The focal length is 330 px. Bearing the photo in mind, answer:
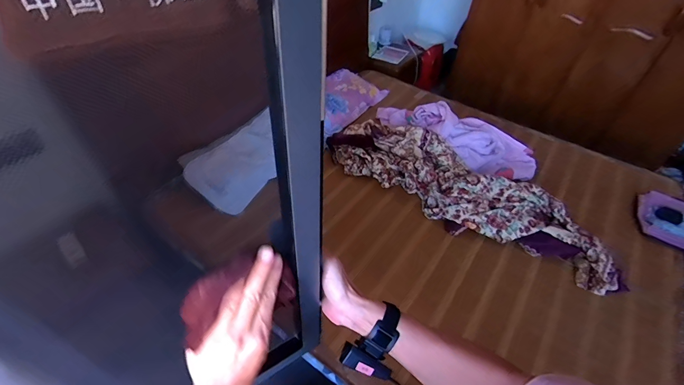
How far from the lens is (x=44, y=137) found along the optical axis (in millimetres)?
1141

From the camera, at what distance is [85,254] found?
3.888 feet

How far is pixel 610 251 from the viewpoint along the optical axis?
1.234 m

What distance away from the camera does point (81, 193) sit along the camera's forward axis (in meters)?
1.209

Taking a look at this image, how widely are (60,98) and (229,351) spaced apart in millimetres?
1296

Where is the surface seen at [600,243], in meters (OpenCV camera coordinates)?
(0.983, 0.194, 1.253)

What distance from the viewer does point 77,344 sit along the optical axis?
1075 millimetres

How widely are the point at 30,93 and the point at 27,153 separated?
19.8 centimetres

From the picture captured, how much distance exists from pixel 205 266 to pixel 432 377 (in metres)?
1.010

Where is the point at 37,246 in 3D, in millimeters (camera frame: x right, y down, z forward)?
(-1003, 179, 1086)

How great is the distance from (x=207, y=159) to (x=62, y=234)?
55.9 centimetres

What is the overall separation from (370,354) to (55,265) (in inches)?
47.13

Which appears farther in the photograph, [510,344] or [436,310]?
[436,310]

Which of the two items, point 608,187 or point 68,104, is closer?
point 68,104

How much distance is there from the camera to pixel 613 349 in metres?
1.074

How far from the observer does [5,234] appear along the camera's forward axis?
1027 millimetres

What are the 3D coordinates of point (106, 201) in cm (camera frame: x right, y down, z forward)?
(-91.2, 3.4, 127.5)

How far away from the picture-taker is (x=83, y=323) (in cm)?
111.6

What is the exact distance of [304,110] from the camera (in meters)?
0.246

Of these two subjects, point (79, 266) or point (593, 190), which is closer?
point (79, 266)

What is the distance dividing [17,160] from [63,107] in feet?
0.755
